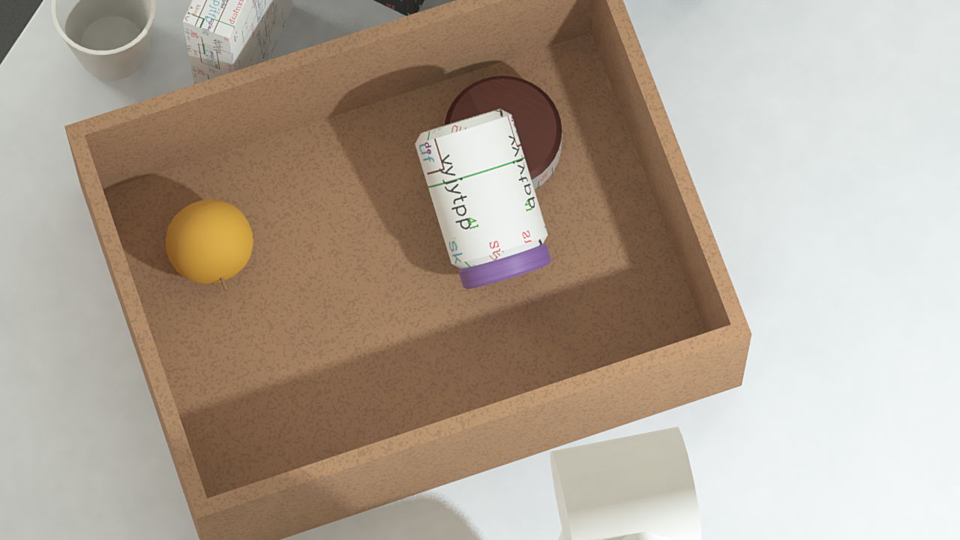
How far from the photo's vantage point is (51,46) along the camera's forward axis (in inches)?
121.28

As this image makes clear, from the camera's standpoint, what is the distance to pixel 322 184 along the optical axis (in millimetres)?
3043

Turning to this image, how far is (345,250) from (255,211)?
0.07m

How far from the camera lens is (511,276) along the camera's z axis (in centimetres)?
294.4

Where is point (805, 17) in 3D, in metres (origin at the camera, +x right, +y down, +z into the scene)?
(0.239, -0.185, 3.087)

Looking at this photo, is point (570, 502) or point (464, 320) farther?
point (464, 320)

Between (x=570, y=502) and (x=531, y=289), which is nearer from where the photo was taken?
(x=570, y=502)

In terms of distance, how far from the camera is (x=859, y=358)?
9.852 feet

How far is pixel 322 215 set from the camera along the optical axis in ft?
9.96

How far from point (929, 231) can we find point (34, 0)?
1.14m

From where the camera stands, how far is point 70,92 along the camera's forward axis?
3.07m

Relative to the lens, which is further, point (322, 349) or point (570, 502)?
point (322, 349)

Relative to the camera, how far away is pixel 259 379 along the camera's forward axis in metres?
3.00

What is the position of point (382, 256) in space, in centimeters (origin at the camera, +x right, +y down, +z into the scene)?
(-7.0, -0.9, 302.5)

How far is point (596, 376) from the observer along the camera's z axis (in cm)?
287.3

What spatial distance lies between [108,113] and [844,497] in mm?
584

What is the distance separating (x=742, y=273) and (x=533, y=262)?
6.62 inches
